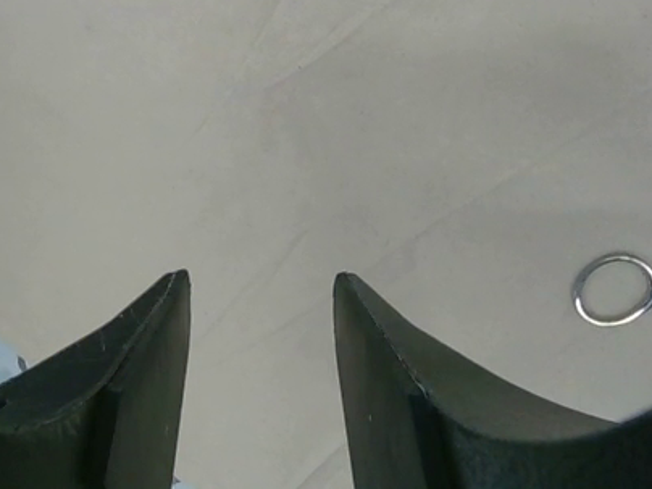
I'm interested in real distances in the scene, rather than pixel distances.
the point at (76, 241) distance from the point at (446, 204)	17.1 centimeters
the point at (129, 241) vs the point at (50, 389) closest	the point at (50, 389)
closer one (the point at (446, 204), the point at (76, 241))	the point at (446, 204)
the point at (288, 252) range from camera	26.4 centimeters
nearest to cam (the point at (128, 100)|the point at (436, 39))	the point at (436, 39)
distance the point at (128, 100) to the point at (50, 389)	20.5 centimeters
